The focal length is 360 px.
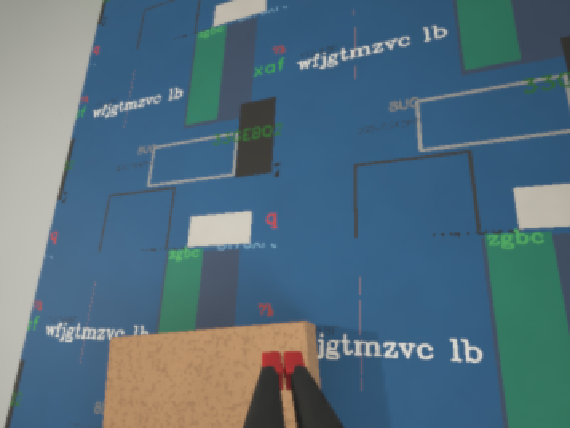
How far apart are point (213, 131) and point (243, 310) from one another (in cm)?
18.0

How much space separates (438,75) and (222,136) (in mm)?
191

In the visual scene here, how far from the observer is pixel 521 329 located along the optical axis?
0.23 metres

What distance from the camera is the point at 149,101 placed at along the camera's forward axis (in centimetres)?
40.3

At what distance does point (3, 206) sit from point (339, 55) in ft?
6.38

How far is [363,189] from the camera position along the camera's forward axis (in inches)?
11.44

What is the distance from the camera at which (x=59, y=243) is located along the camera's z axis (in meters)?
0.37

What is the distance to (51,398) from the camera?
1.001 feet

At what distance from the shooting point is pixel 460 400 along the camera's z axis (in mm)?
222

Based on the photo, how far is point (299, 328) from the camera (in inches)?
9.24

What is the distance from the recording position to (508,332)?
22.8 centimetres

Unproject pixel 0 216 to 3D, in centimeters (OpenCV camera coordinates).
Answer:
(-138.2, 1.1, 164.8)

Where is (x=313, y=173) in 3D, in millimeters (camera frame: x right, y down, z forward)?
(23, -33, 309)

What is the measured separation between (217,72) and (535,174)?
0.30 metres

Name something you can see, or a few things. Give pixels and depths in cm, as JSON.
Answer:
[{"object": "box", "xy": [192, 403], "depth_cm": 23.6}]
